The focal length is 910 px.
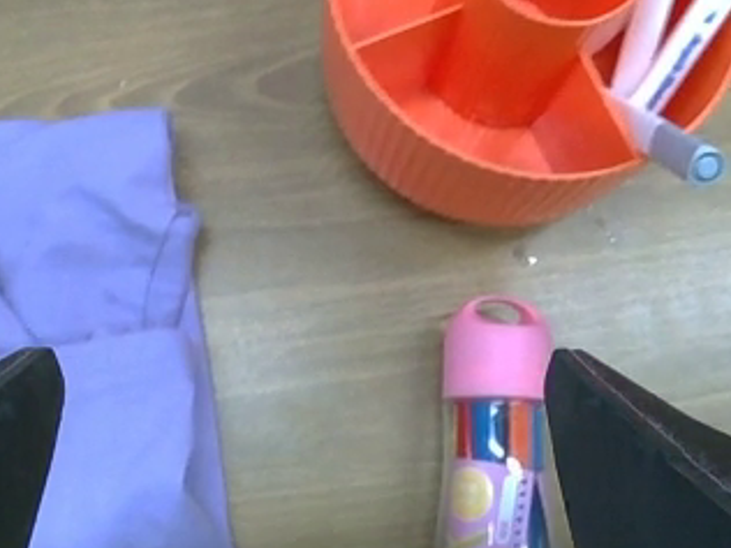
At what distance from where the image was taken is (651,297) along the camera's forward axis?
395 mm

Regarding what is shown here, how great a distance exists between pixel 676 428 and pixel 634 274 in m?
0.301

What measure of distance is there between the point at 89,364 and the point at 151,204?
0.066 metres

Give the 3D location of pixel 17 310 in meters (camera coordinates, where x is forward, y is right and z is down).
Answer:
(0.337, -0.131, 0.014)

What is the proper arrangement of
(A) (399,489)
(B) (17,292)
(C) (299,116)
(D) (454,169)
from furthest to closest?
(C) (299,116)
(A) (399,489)
(B) (17,292)
(D) (454,169)

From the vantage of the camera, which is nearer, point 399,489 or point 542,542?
point 542,542

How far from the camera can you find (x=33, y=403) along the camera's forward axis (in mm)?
137

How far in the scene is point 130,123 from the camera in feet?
1.155

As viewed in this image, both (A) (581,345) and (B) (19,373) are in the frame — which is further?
(A) (581,345)

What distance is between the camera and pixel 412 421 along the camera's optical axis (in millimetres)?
374

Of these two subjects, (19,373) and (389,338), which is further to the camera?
(389,338)

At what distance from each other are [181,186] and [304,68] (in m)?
0.076

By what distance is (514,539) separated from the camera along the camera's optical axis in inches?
12.83

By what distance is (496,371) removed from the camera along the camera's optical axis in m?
0.340

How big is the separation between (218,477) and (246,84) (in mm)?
168

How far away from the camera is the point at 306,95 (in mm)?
397

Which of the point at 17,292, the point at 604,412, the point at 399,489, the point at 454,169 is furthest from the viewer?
the point at 399,489

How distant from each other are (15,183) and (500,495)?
0.221 meters

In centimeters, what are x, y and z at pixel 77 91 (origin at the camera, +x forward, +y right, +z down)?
(38.7, -12.5, -7.9)

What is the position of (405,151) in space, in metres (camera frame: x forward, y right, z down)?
(0.320, 0.014, -0.043)

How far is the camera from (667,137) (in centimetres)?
28.1

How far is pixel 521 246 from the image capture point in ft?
1.290

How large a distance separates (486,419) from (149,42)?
21.7 cm
